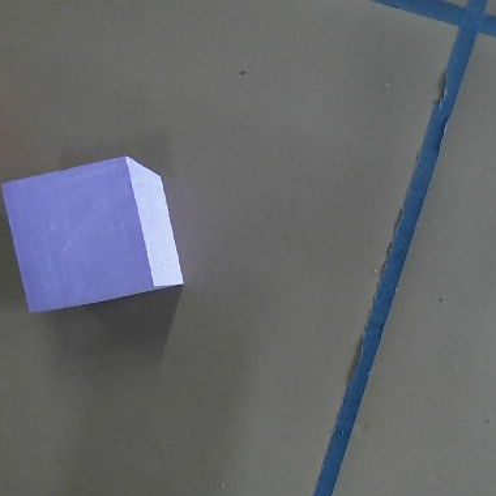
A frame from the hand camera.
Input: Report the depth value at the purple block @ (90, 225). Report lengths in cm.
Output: around 27.3 cm
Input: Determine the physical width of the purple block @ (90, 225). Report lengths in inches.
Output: around 3.0 in
